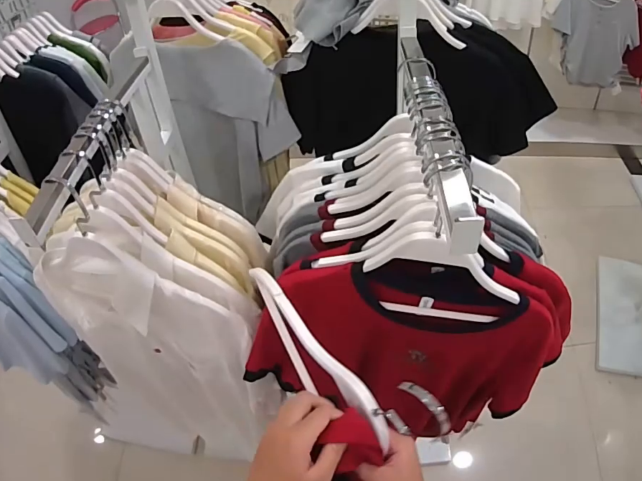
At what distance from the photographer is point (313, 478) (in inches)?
12.77

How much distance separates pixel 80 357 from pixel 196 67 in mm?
745

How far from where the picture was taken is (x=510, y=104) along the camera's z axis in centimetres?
71.3

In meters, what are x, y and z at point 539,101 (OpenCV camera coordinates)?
(0.396, -0.250, 0.712)

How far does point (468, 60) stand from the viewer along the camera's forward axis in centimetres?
68.0

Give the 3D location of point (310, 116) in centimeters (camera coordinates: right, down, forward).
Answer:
(-2.2, -23.4, 81.9)

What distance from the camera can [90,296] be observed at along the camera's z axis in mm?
642

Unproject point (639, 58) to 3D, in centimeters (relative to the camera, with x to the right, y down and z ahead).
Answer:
(171.6, -95.4, 179.9)

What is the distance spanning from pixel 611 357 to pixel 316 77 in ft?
5.23

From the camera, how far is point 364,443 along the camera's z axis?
351 mm

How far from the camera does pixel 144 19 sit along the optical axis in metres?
0.63

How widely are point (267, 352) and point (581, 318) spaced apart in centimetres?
161.1

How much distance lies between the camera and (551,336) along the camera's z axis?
1.864ft

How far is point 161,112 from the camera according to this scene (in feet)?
2.52

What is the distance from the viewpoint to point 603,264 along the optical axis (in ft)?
5.85
